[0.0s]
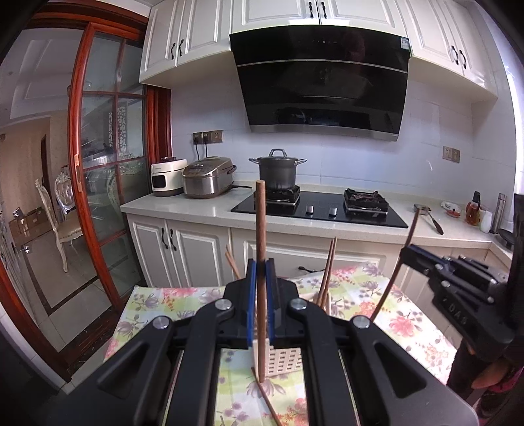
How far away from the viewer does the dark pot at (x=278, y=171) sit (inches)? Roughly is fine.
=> around 37 inches
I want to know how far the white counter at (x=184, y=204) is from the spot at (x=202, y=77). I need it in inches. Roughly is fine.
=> around 37 inches
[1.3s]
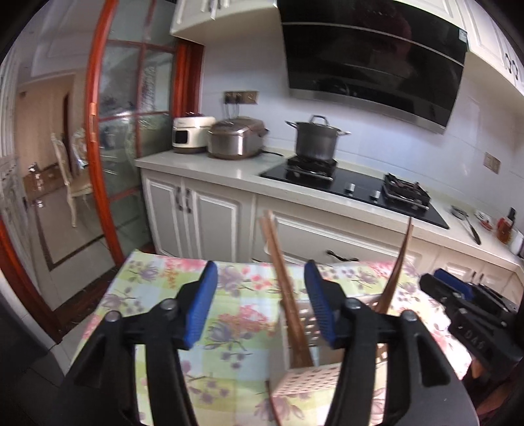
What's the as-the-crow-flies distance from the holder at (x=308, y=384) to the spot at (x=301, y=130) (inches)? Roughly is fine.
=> around 34 inches
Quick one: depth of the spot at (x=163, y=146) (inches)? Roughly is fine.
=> around 53 inches
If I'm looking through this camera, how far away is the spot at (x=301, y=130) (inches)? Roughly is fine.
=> around 32 inches
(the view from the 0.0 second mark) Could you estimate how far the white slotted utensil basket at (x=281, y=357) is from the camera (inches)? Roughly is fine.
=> around 11 inches
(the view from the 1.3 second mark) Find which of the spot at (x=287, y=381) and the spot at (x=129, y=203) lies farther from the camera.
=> the spot at (x=129, y=203)
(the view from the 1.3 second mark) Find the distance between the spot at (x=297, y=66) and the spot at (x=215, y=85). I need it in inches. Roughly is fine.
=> around 27 inches
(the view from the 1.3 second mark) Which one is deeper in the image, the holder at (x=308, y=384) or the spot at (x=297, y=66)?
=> the spot at (x=297, y=66)
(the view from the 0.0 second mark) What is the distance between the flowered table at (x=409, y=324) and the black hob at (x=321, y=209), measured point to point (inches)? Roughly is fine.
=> around 25 inches
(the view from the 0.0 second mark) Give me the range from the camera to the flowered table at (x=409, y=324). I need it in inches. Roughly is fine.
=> around 14 inches
